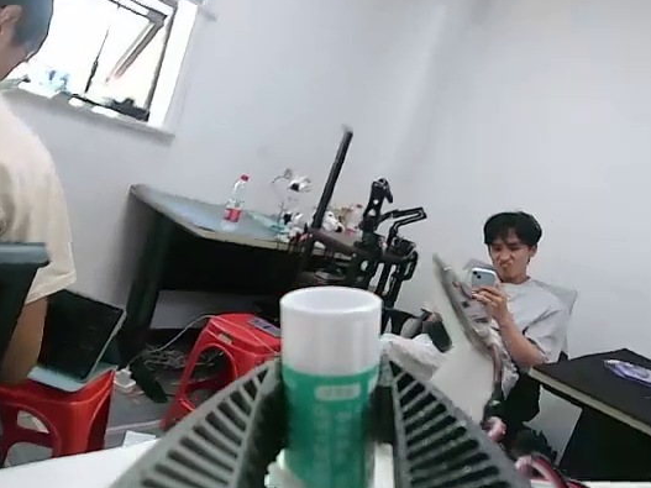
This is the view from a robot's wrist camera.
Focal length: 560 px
I want to know how far pixel [252, 260] is from the camera. Use m. No need to be exact.
2.8
I want to know how far pixel [533, 17] is from the camera. Use m. No need to be exact.
2.9
I want to know how far pixel [256, 201] is from the camera. Use m. No need to be exact.
2.9
